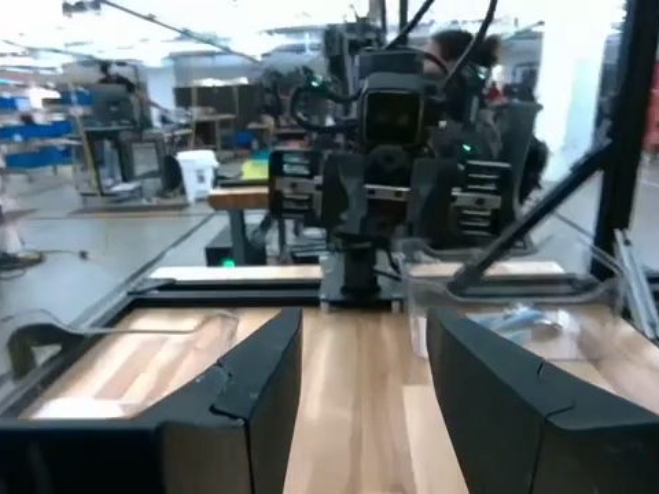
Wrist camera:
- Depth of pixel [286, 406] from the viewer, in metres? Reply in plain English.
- Relative to the camera, pixel [286, 406] sits at a depth of 0.082 m.
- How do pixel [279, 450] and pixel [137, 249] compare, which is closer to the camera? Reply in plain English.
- Of pixel [279, 450] and pixel [137, 249], the camera is closer to pixel [279, 450].
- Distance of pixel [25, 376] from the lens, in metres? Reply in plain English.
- The distance from the camera to pixel [25, 376] is 0.513 m.
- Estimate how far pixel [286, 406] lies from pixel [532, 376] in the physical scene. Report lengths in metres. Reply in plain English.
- Straight-line distance, pixel [532, 376] to pixel [286, 406]: 0.043 m.
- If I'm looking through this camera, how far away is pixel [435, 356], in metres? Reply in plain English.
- In this image, the depth of pixel [435, 356] is roughly 0.098 m.
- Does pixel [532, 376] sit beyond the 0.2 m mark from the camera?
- Nope
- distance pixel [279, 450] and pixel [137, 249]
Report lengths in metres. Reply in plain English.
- Straight-line distance, pixel [279, 450] to pixel [137, 249]: 4.038 m.
